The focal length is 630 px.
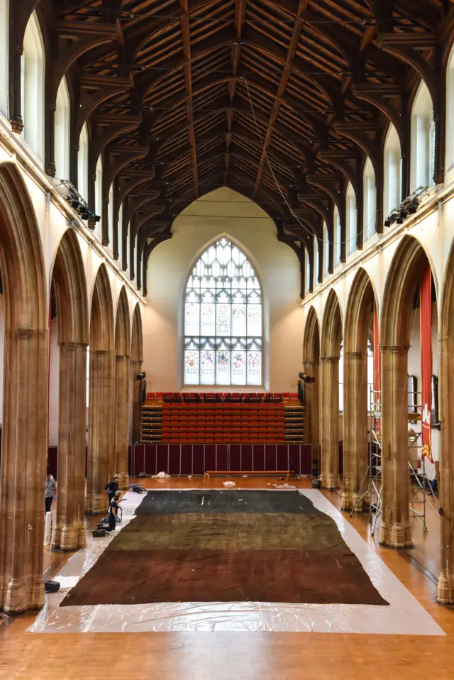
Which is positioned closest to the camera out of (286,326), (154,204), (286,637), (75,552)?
(286,637)

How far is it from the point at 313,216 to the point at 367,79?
817 cm

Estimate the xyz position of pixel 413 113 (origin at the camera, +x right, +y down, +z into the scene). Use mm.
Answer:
(3450, -4186, 11703)

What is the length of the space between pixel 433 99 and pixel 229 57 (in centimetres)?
687

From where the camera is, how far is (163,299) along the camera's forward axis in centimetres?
2452

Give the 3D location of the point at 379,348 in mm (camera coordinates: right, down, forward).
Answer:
(3196, 185, 13203)

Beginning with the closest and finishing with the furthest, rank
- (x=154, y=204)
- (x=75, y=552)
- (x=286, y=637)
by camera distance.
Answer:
(x=286, y=637), (x=75, y=552), (x=154, y=204)

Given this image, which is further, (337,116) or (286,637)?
(337,116)

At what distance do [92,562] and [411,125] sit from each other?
9.91m

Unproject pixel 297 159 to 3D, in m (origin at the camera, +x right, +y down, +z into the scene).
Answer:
(2.05, -5.24, 18.33)

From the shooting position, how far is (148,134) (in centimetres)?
1516

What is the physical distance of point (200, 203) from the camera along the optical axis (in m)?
24.8

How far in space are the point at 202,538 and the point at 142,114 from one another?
9723 mm

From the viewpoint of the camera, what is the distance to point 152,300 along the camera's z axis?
2450cm

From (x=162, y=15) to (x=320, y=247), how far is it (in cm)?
1085

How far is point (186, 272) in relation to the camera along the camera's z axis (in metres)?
24.7

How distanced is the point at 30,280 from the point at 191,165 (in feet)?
41.3

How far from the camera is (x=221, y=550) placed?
1224cm

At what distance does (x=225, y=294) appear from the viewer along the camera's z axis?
25062 mm

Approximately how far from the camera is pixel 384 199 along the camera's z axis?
1354 centimetres

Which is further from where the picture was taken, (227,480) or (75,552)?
(227,480)

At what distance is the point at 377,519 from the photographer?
46.5 ft

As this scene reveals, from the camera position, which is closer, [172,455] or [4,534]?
[4,534]
